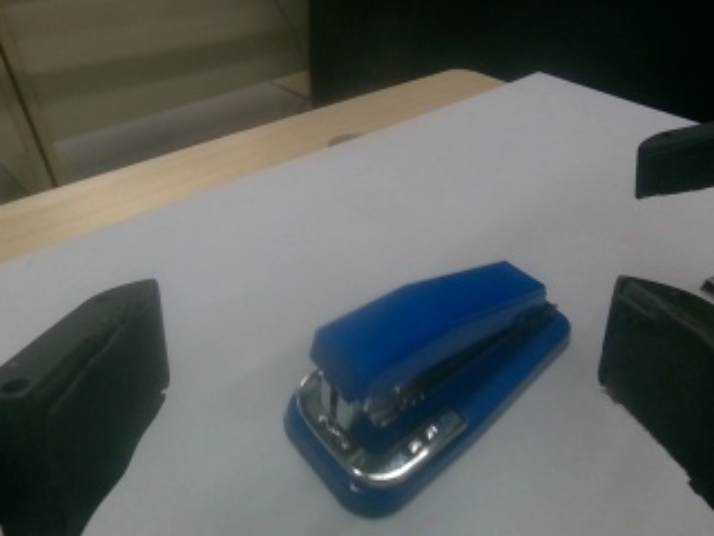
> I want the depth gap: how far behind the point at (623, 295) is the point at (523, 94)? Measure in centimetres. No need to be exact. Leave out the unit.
38
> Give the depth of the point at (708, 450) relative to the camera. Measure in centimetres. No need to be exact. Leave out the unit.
7
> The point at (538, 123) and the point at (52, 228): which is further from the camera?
point at (538, 123)
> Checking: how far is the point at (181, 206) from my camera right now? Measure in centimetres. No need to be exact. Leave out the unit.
30
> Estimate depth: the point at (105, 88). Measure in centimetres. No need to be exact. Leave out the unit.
127
